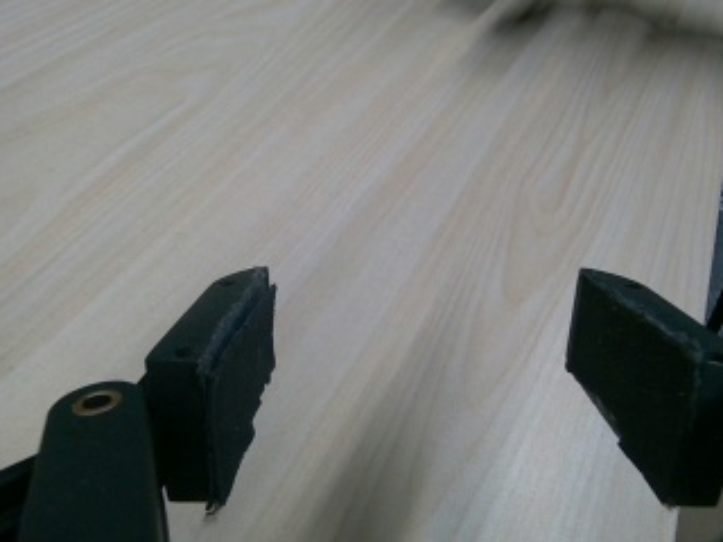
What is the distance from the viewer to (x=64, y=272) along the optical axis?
0.162 meters

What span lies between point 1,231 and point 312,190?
108mm

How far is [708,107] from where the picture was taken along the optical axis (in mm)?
263

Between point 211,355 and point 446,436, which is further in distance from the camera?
point 446,436

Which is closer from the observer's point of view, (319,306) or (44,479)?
(44,479)

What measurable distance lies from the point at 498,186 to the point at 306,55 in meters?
0.116

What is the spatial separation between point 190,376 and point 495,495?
106mm

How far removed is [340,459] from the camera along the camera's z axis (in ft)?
0.457

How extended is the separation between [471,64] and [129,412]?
0.247 meters

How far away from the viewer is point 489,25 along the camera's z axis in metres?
0.281

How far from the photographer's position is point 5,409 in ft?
0.450

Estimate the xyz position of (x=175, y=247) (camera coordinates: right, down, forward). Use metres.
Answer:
(-0.065, -0.008, 0.173)

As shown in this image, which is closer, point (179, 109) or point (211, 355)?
point (211, 355)

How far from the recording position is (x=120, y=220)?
0.176 meters

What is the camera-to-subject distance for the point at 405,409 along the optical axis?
0.150 meters

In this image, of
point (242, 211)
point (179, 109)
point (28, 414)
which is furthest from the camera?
point (179, 109)

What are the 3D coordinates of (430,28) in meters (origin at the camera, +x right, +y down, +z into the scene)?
(0.039, -0.136, 0.271)

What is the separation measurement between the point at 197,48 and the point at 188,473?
0.220 meters

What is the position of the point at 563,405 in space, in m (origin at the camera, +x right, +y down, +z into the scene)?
(0.066, 0.044, 0.156)

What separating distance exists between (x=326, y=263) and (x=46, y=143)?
0.120 meters

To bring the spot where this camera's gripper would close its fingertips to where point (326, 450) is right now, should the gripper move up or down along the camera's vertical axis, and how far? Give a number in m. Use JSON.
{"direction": "down", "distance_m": 0.045}

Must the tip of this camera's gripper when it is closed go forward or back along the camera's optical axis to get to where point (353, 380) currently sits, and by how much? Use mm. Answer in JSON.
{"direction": "forward", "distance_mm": 41}

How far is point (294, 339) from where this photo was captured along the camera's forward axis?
15.9cm

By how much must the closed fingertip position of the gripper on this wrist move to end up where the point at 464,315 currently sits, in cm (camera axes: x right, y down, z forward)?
(2.2, 0.9, 5.9)

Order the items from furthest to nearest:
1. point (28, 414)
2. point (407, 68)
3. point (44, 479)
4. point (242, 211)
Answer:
point (407, 68) → point (242, 211) → point (28, 414) → point (44, 479)

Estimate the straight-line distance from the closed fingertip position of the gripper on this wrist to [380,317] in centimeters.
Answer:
5.6

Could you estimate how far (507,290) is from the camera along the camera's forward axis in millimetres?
179
